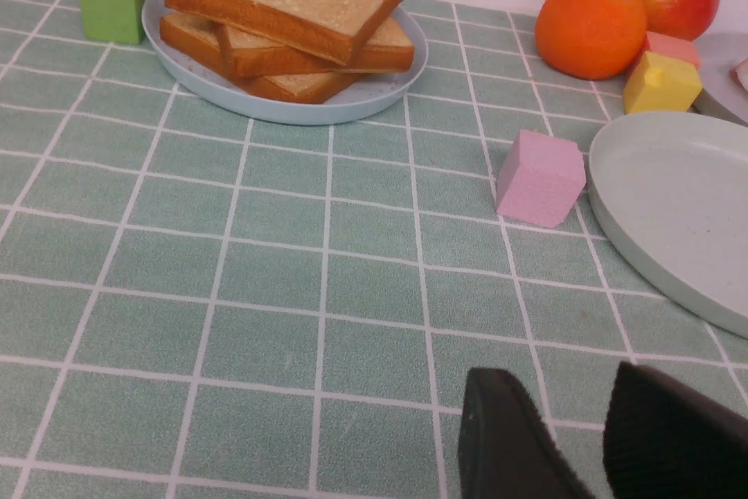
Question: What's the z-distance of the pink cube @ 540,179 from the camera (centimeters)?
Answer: 32.0 cm

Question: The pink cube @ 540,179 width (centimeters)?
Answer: 4.3 cm

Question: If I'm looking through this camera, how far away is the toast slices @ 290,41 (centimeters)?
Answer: 35.4 cm

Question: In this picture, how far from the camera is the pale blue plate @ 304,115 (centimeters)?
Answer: 36.3 cm

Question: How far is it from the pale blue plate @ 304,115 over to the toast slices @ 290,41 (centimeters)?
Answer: 4.1 cm

